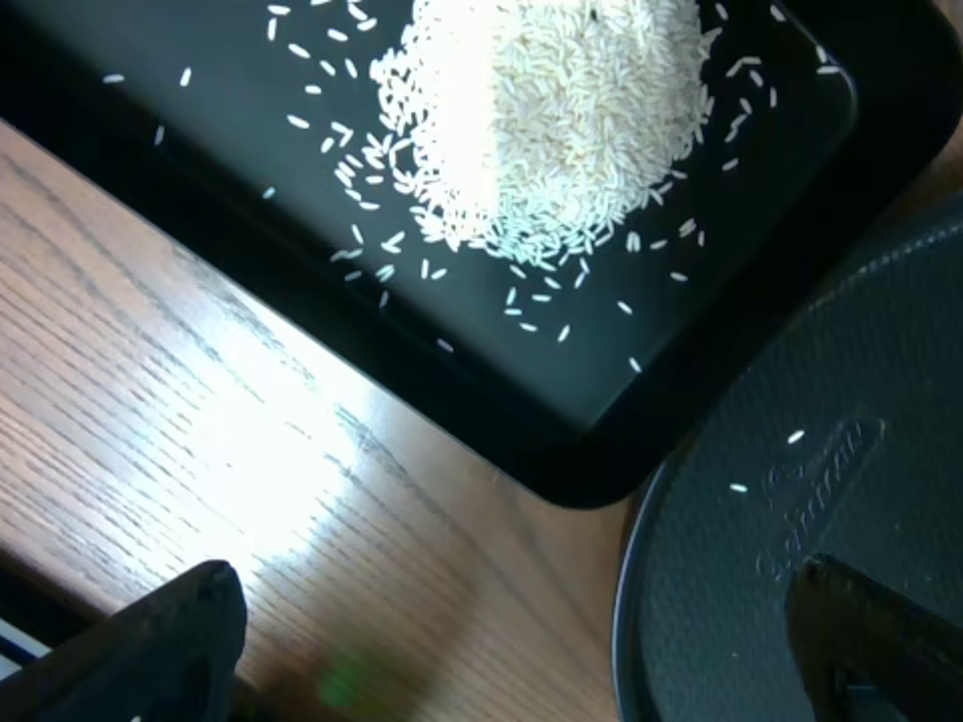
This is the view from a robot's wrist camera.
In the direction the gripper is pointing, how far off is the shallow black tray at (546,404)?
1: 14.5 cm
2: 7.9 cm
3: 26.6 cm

1

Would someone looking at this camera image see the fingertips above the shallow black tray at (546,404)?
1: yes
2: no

2

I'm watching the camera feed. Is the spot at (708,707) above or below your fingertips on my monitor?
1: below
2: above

1

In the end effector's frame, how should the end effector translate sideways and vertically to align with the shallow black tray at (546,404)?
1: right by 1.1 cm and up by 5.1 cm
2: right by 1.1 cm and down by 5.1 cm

2

